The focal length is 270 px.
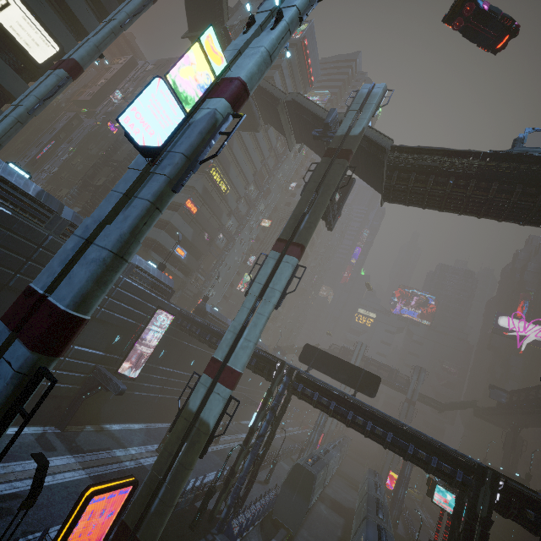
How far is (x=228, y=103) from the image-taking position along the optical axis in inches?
357

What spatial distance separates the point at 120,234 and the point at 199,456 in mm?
13061

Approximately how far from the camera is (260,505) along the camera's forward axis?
2278cm

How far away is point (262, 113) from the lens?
119ft

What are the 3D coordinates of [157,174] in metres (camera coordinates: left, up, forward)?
(3.43, 2.91, 8.21)

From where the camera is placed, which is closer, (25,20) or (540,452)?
(25,20)

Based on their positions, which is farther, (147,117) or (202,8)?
(202,8)

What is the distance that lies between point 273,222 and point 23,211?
173 feet

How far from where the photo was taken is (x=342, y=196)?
27219 mm

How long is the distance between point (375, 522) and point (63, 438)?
24.6 metres

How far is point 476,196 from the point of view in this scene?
63.1 feet

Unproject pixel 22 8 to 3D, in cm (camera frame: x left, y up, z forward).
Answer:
(1853, 1960, 2020)

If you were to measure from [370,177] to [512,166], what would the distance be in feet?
33.2

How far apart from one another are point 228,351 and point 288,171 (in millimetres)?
54489

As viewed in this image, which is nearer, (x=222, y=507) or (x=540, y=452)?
(x=222, y=507)

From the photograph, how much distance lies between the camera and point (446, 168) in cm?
1966

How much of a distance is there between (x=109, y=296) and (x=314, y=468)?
1147 inches

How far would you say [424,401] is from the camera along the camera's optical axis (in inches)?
2473

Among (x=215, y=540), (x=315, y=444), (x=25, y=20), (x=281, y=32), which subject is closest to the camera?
(x=281, y=32)

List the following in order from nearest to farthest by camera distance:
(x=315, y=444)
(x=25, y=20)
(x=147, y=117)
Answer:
1. (x=147, y=117)
2. (x=25, y=20)
3. (x=315, y=444)

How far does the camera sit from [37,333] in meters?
6.51

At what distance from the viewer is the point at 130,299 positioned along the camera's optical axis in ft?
74.8

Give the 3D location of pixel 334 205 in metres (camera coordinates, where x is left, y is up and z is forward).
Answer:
(-5.79, 5.87, 24.55)
